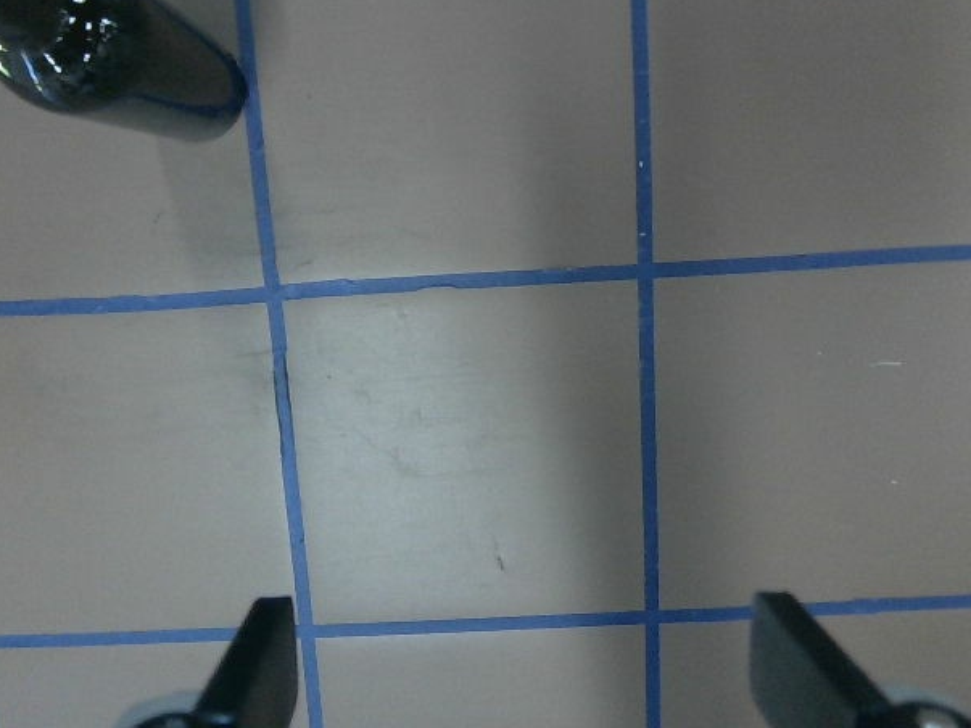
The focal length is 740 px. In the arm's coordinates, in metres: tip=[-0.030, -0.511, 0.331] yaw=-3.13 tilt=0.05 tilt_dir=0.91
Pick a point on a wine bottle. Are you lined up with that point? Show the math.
Wine bottle: pixel (74, 34)
Where the gripper would land: (495, 358)
Gap right in the image ≈ -0.175 m
Gap up in the image ≈ 0.164 m
Image right, in the arm's axes = (cos(yaw), sin(yaw)) = (cos(-3.13), sin(-3.13)) = (-1.000, -0.012)
Image up, in the arm's axes = (-sin(yaw), cos(yaw)) = (0.012, -1.000)
Move = gap right × image right + gap up × image up = -0.175 × (-1.000, -0.012) + 0.164 × (0.012, -1.000) = (0.177, -0.162) m
New position = tip + move = (-0.030, -0.511) + (0.177, -0.162) = (0.147, -0.673) m
Length of the move = √(0.177² + (-0.162)²) = 0.240 m
Lined up (within 0.02 m)? 0.240 ≥ 0.02, so no
